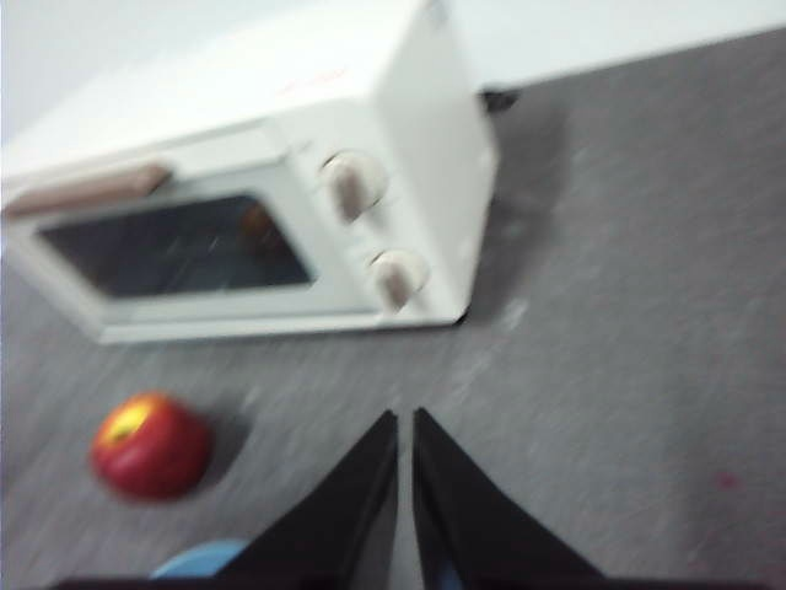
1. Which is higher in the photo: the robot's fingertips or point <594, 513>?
In the photo, the robot's fingertips appear higher than point <594, 513>.
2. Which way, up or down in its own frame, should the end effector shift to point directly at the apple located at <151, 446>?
Shift down.
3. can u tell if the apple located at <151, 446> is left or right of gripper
Confirmed: left.
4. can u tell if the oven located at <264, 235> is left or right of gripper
Confirmed: left.
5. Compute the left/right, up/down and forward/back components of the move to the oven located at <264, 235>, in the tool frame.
Go 9.5 cm left, 2.8 cm down and 26.2 cm forward.
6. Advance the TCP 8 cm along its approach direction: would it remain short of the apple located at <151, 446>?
yes
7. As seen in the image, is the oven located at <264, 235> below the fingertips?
No.
